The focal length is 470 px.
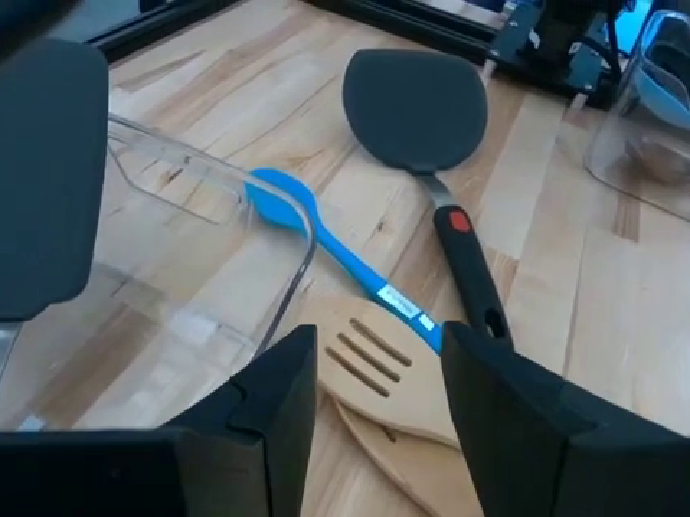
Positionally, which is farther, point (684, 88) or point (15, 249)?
point (684, 88)

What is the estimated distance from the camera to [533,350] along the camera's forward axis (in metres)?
0.294

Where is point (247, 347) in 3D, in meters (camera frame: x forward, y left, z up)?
(0.264, 0.056, -0.051)

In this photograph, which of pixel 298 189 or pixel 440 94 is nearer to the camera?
pixel 298 189

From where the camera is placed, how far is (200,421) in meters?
0.062

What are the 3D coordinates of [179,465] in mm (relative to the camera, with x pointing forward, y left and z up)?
(35, 12, -16)

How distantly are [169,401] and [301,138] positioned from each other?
24.8 centimetres

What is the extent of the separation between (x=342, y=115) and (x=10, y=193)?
299 millimetres

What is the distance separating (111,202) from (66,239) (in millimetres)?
131

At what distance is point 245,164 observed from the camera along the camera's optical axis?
0.370 meters

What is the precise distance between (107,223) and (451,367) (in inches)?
11.02

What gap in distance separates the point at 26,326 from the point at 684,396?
39.2 centimetres

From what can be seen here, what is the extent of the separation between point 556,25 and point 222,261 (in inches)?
17.45

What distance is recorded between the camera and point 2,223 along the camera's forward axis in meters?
0.194

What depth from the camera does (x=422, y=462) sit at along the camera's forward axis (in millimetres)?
231

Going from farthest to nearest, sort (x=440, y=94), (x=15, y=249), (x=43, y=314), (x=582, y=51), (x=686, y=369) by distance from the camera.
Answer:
(x=582, y=51) > (x=440, y=94) > (x=686, y=369) > (x=43, y=314) > (x=15, y=249)

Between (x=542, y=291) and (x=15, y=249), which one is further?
(x=542, y=291)

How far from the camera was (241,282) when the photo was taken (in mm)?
294

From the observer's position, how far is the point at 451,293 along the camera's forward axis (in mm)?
315

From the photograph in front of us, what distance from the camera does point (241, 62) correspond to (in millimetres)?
473

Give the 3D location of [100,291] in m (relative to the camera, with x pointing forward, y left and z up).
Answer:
(0.273, 0.145, -0.020)

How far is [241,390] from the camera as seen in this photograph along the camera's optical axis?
7.1 cm

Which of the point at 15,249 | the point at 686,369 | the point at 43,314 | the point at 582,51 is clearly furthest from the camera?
the point at 582,51
